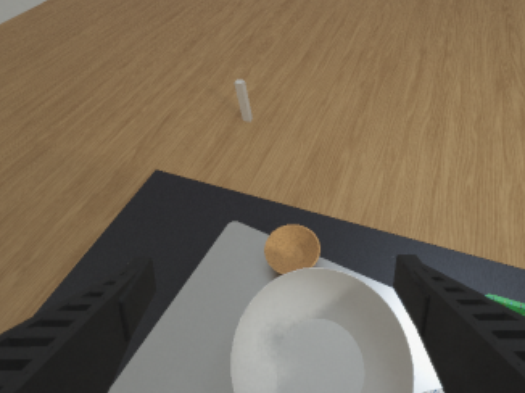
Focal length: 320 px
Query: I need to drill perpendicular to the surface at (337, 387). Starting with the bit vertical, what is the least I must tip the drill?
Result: 0°.
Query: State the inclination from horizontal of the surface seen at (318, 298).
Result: 50°.
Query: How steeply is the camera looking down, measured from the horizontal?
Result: 52°.
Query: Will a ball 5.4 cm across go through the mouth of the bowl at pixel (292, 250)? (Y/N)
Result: Y.
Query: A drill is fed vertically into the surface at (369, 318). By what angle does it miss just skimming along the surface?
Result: 36°.
